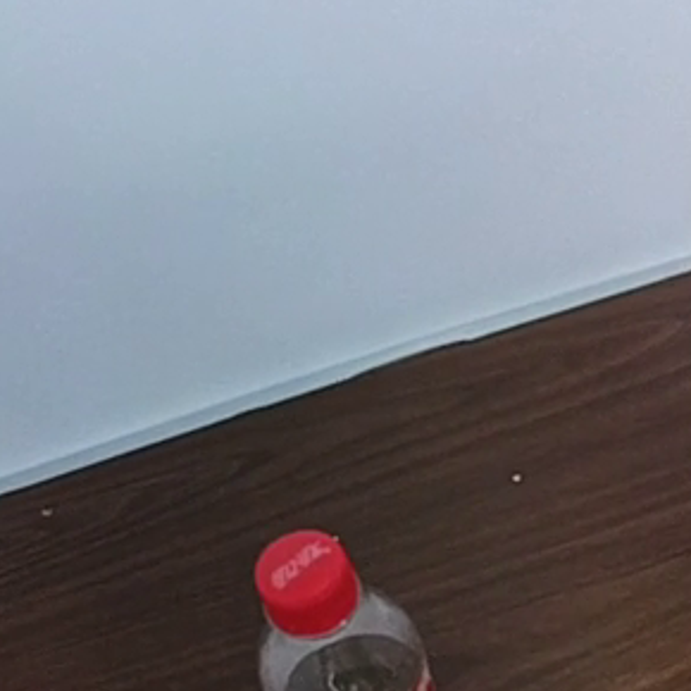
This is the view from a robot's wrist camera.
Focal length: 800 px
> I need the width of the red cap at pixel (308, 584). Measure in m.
0.029m wide.
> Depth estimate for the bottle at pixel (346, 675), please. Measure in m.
Approximately 0.258m.
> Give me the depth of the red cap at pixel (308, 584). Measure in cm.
I'd say 23.7cm.
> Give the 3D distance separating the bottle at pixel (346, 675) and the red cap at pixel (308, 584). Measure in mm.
Just about 43mm.
